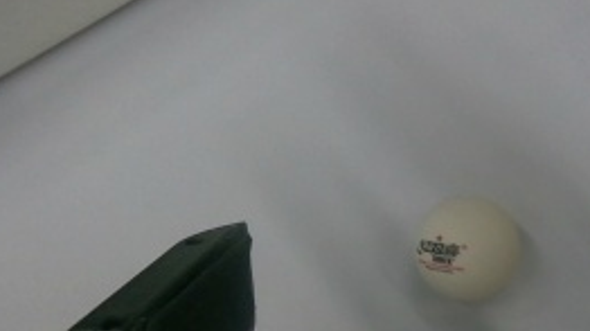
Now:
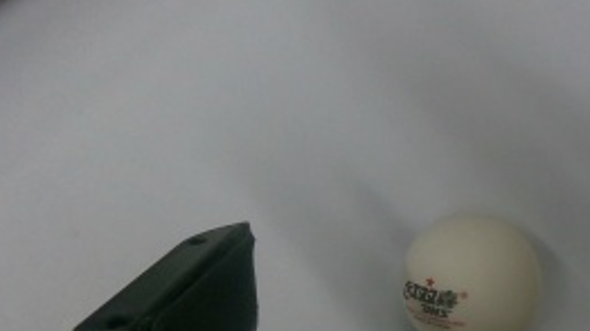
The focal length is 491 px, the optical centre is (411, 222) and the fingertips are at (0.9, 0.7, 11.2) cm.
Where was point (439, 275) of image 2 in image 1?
[446, 233]
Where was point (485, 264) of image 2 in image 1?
[479, 230]
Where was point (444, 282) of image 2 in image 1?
[450, 238]
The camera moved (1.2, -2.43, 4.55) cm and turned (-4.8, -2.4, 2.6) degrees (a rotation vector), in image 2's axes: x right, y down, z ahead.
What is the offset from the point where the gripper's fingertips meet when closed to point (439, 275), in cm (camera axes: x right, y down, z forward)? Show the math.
Match in image 1: (446, 233)
Lens distortion: small
With the camera's turn undone = (446, 233) rotated by (4.8, 2.4, -2.6) degrees = (466, 190)
Disparity in y = 190 − 275 = -85 px
Pixels from centre = 190 − 222 = -32 px
Depth = (focal length × move down − pixels from centre × move ahead) ÷ disparity = (491 × (-2.43) − (-32) × 4.55) ÷ (-85) = (-1193.13 − (-145.6)) ÷ (-85) = -1047.53 ÷ (-85) = 12.3 cm
Right of the camera = (x − centre x) × depth ÷ focal length = (439 − 411) × 12.3 ÷ 491 = 0.7 cm
Down from the camera = (y − centre y) × depth ÷ focal length = (275 − 222) × 12.3 ÷ 491 = 1.3 cm
From the fingertips = (right, down, depth) − fingertips = (0.7, 1.3, 12.3) − (0.9, 0.7, 11.2) = (-0.2, 0.6, 1.1) cm
If I closed now, would that point be between the fingertips? maybe
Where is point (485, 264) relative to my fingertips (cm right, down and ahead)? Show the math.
Match in image 1: (479, 230)
Lens distortion: small
With the camera's turn undone = (479, 230) rotated by (4.8, 2.4, -2.6) degrees = (500, 185)
Disparity in y = 185 − 264 = -79 px
Pixels from centre = 185 − 222 = -37 px
Depth = (focal length × move down − pixels from centre × move ahead) ÷ disparity = (491 × (-2.43) − (-37) × 4.55) ÷ (-79) = (-1193.13 − (-168.35)) ÷ (-79) = -1024.78 ÷ (-79) = 13.0 cm
Right of the camera = (x − centre x) × depth ÷ focal length = (485 − 411) × 13.0 ÷ 491 = 2.0 cm
Down from the camera = (y − centre y) × depth ÷ focal length = (264 − 222) × 13.0 ÷ 491 = 1.1 cm
From the fingertips = (right, down, depth) − fingertips = (2.0, 1.1, 13.0) − (0.9, 0.7, 11.2) = (1.1, 0.4, 1.8) cm
If I closed now, would that point be between the fingertips? maybe
